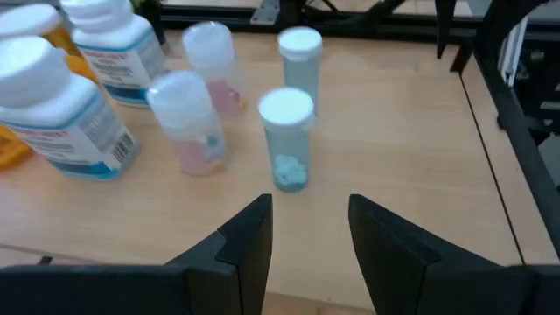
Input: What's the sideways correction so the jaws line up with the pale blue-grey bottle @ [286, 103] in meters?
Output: Maybe 0.008 m to the left.
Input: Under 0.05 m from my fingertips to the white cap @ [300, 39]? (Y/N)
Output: N
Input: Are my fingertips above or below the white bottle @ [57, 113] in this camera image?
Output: In the camera image, the fingertips are below the white bottle @ [57, 113].
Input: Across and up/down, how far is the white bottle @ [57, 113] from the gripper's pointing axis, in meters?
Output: It's 0.127 m to the left and 0.029 m up.
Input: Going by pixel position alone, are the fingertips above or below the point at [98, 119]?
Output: In the photo, the fingertips are below the point at [98, 119].
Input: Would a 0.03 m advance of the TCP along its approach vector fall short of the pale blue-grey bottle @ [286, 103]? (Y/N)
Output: Y
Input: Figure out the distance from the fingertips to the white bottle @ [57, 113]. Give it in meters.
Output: The white bottle @ [57, 113] is 0.138 m away.
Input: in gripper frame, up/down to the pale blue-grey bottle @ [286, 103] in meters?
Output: A correction of 0.035 m up.
